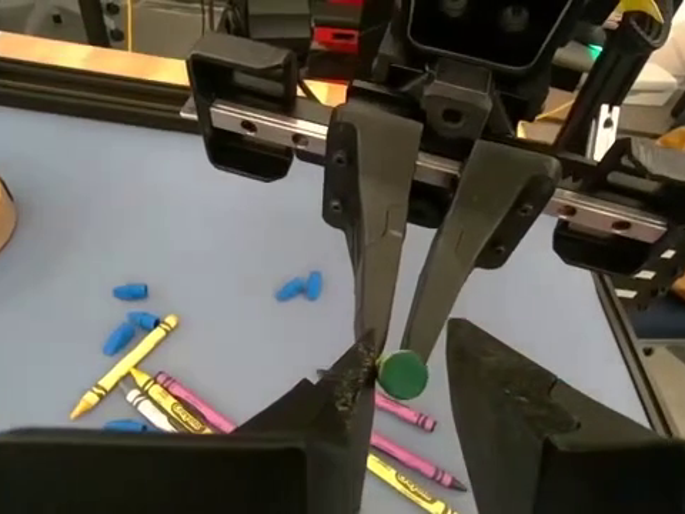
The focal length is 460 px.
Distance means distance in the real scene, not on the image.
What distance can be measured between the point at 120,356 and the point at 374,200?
0.26m

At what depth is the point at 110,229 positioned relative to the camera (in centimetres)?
41.1

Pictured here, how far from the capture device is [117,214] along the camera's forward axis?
1.397 feet

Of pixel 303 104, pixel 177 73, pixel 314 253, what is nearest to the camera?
pixel 303 104

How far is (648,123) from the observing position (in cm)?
125.8

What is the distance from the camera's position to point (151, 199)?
446 millimetres

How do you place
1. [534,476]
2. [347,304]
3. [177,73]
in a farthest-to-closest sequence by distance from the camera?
[177,73] → [347,304] → [534,476]

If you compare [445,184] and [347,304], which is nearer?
[445,184]

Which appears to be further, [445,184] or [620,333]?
[620,333]

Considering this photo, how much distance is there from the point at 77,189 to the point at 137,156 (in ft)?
0.23

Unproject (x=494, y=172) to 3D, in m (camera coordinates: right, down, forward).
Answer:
(0.048, -0.027, 0.144)

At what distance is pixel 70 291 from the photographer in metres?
0.36

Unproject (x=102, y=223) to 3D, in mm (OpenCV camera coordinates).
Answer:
(-214, -30, 416)

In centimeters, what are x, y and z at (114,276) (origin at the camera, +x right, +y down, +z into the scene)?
(-18.4, 1.6, 37.7)

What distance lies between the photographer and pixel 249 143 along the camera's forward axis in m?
0.19

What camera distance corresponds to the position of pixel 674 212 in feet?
0.52

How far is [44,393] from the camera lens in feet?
0.99

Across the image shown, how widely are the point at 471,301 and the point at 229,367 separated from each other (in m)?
0.21

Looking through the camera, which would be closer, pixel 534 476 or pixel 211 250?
pixel 534 476

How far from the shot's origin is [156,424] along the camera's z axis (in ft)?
0.96

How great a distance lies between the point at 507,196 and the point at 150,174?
1.359 feet

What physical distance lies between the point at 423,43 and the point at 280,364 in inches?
9.73
